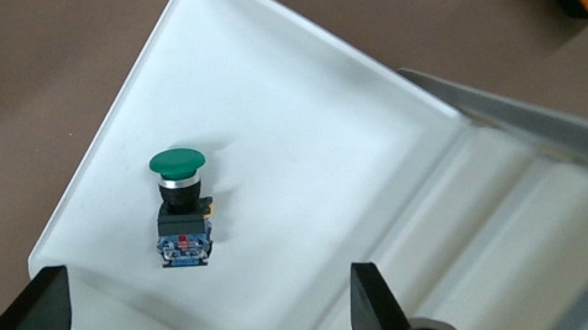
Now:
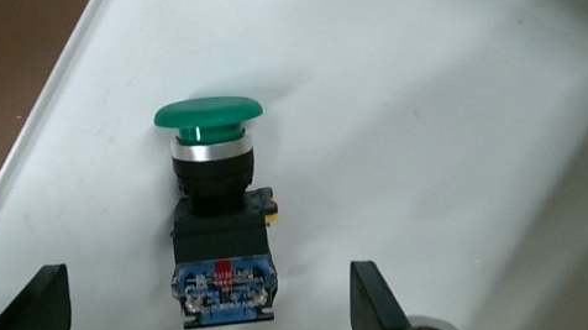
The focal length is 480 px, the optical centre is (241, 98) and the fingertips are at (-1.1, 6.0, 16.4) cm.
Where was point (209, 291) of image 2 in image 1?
[175, 249]
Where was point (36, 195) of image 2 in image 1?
[87, 195]
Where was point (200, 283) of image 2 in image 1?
[171, 246]
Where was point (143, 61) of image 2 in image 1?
[145, 127]
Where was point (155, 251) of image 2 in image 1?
[150, 226]
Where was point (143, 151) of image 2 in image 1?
[144, 174]
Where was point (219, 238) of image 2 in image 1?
[180, 225]
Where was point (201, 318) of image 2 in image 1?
[172, 262]
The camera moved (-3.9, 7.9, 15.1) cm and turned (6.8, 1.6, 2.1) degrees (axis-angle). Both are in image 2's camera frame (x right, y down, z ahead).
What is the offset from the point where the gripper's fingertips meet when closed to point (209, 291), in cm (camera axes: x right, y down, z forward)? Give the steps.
Match in image 1: (175, 249)
Lens distortion: small
With the camera's turn undone = (175, 249) rotated by (-6.8, -1.6, -2.1) degrees = (165, 318)
Shift in x = 165 - 209 = -44 px
Pixels from centre = 165 - 241 = -76 px
Depth = (focal length × move right - pixels from centre × move ahead) / shift = (480 × (-3.9) - (-76) × 15.1) / (-44) = (-1872 - (-1147.6)) / (-44) = -724.4 / (-44) = 16.5 cm
Right of the camera = (x - centre x) × depth / focal length = (209 - 241) × 16.5 / 480 = -1.1 cm
Down from the camera = (y - centre y) × depth / focal length = (291 - 98) × 16.5 / 480 = 6.6 cm
Offset = (right, down, depth) - fingertips = (-1.1, 6.6, 16.5) - (-1.1, 6.0, 16.4) = (0.0, 0.6, 0.1) cm
Between the fingers? yes
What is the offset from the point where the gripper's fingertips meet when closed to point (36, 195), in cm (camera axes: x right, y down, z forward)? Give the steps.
Match in image 1: (87, 195)
Lens distortion: small
With the camera's turn undone = (87, 195) rotated by (-6.8, -1.6, -2.1) degrees = (72, 263)
Shift in y = 263 - 195 = 68 px
Pixels from centre = 263 - 98 = 165 px
Depth = (focal length × move down - pixels from centre × move ahead) / shift = (480 × 7.9 - 165 × 15.1) / 68 = (3792 - 2491.5) / 68 = 1300.5 / 68 = 19.1 cm
Right of the camera = (x - centre x) × depth / focal length = (36 - 241) × 19.1 / 480 = -8.2 cm
Down from the camera = (y - centre y) × depth / focal length = (195 - 98) × 19.1 / 480 = 3.9 cm
Offset = (right, down, depth) - fingertips = (-8.2, 3.9, 19.1) - (-1.1, 6.0, 16.4) = (-7.1, -2.1, 2.7) cm
Between the fingers? no
